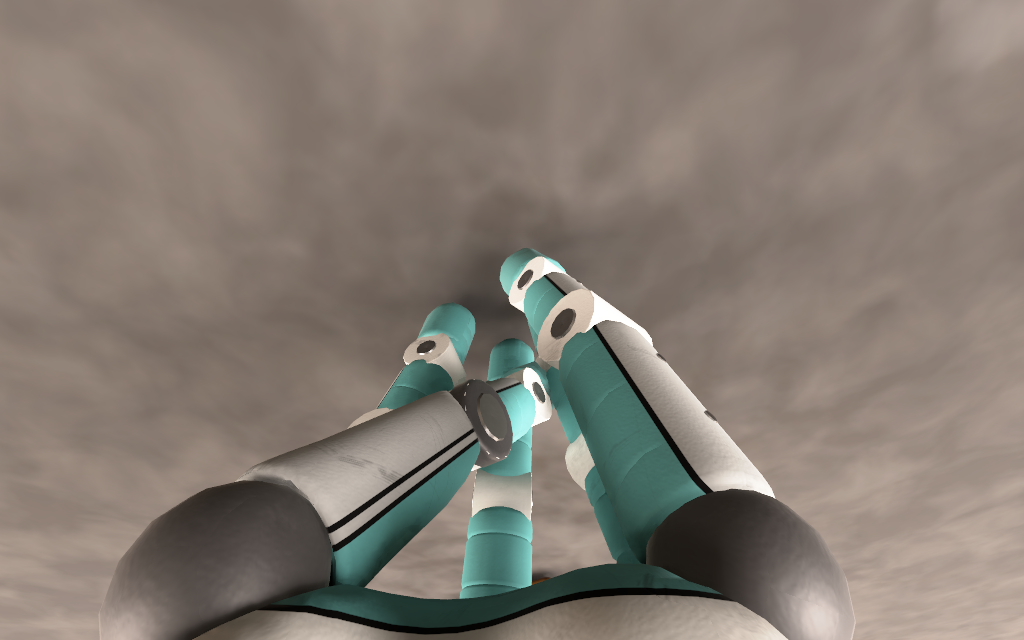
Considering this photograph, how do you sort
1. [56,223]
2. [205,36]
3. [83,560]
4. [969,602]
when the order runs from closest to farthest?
1. [205,36]
2. [56,223]
3. [83,560]
4. [969,602]

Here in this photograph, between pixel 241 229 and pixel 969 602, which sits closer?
pixel 241 229

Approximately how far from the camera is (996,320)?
181 millimetres

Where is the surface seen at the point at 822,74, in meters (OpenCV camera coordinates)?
(0.090, -0.071, 0.119)

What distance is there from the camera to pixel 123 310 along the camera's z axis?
0.510 ft

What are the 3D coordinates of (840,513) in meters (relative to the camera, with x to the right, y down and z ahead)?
(0.231, 0.136, 0.287)

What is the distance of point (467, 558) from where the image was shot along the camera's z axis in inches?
4.48

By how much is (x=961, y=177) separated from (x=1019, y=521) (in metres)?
0.350

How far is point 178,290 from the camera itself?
0.152m

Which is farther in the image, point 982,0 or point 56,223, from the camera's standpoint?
point 56,223

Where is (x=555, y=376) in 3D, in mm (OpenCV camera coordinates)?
(13, 17, 123)

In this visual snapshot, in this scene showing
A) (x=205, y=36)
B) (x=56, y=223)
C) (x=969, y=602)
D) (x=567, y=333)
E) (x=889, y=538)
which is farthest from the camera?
(x=969, y=602)

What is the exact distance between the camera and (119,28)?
4.10 inches

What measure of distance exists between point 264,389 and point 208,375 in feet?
0.074

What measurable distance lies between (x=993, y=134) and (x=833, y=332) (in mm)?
83

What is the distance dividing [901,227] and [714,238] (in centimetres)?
7.0

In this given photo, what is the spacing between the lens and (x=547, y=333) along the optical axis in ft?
0.289

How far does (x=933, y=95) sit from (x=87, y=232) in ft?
0.894

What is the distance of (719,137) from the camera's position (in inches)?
5.03

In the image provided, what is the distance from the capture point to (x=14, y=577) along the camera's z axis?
11.16 inches

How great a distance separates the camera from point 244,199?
0.434ft

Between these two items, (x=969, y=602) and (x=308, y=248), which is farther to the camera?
(x=969, y=602)

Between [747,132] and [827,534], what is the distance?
32.7cm
